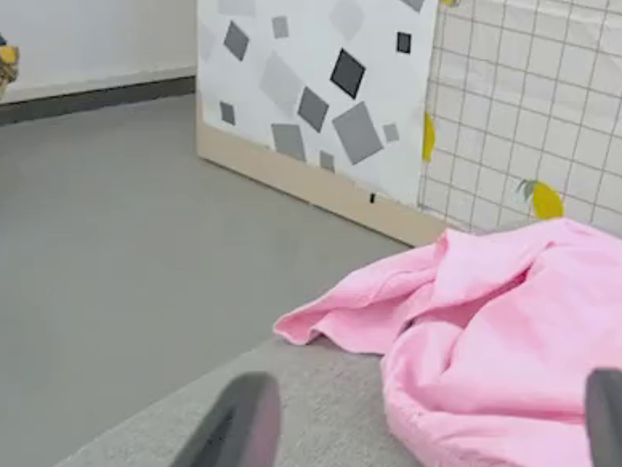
Say which is more distant from the camera: the spot at pixel column 507, row 257 or the spot at pixel column 39, row 180. Tell me briefly. I'd go with the spot at pixel column 39, row 180.
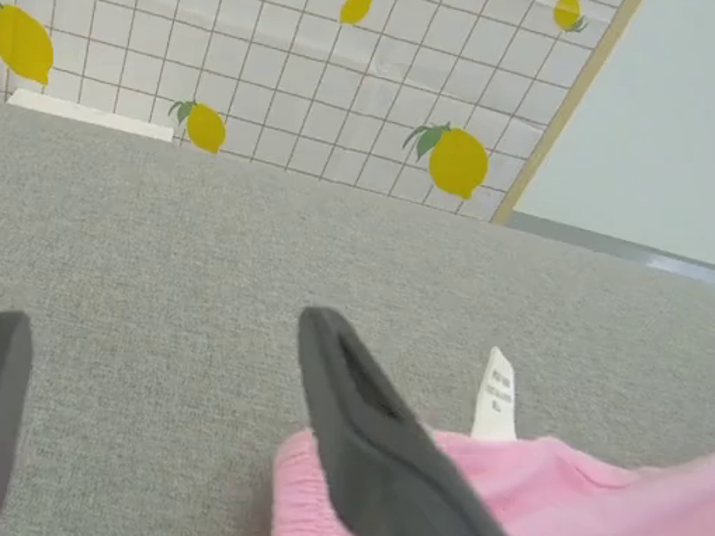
Say which is more distant from the camera: the spot at pixel column 454, row 164 or the spot at pixel column 0, row 416. Tell me briefly. I'd go with the spot at pixel column 454, row 164.
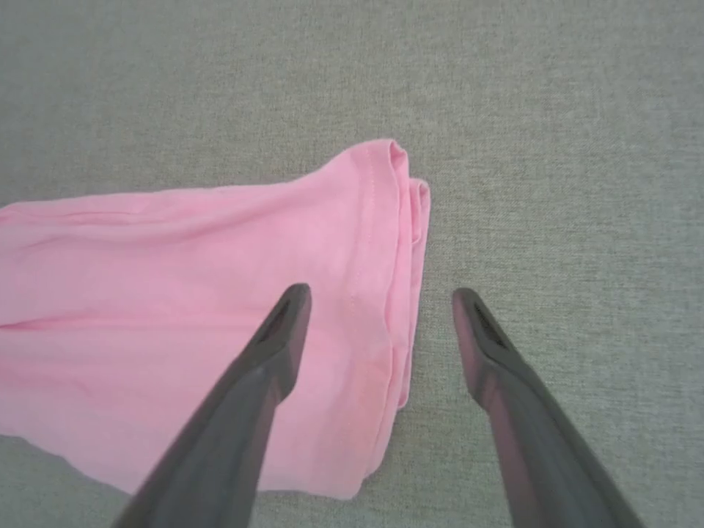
Say which is more distant from the camera: the spot at pixel column 414, row 477 or the spot at pixel column 25, row 328. Tell me briefly. I'd go with the spot at pixel column 25, row 328.
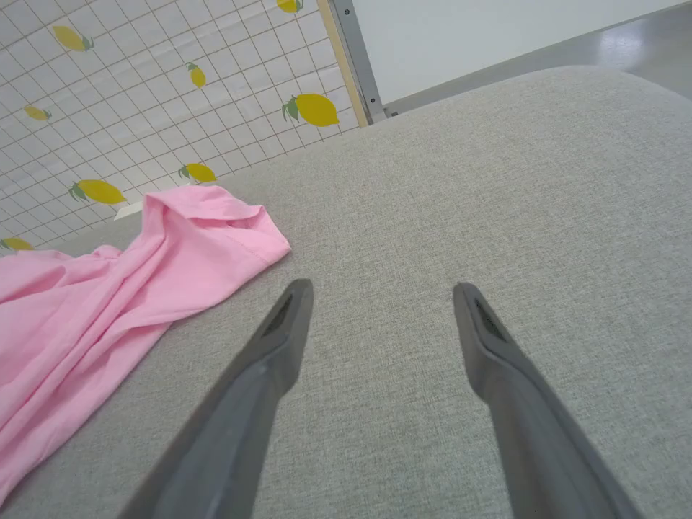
Say which is more distant from the camera: the spot at pixel column 350, row 264 or the spot at pixel column 533, row 394. Tell me briefly. I'd go with the spot at pixel column 350, row 264.
